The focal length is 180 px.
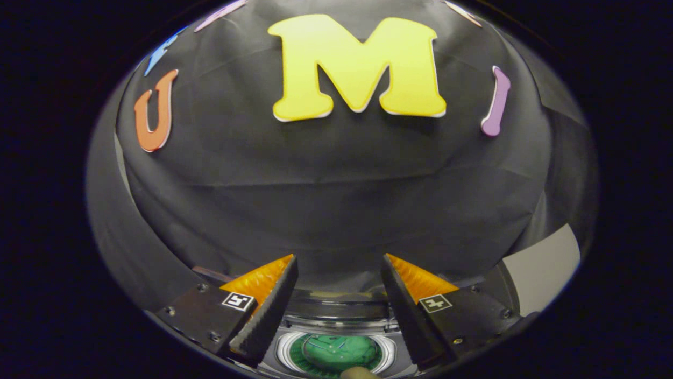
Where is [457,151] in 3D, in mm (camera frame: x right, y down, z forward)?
(336, -126, 401)

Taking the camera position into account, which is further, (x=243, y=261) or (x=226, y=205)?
(x=243, y=261)

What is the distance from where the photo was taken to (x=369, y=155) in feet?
1.28

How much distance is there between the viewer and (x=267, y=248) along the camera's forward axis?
0.62 meters

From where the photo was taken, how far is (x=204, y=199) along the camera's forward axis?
47.3 centimetres

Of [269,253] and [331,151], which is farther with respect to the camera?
[269,253]

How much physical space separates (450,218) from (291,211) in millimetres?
560

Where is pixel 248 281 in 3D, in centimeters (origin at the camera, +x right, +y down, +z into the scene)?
(-6.2, 7.2, 9.5)

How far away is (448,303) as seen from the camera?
0.06m

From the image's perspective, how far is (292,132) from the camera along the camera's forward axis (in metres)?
0.35

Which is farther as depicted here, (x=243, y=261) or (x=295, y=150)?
(x=243, y=261)

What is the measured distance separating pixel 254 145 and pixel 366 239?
47.6 cm

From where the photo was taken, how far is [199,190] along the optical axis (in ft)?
1.48

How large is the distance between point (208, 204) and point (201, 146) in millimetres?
238

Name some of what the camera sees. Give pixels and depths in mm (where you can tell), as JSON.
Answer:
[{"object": "washing machine", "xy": [339, 317]}, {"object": "black cloth wall", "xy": [328, 199], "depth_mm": 466}, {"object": "pale panel", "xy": [544, 266]}]

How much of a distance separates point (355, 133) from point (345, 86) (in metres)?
0.12

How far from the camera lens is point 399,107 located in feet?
1.01

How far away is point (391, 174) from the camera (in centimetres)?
42.6
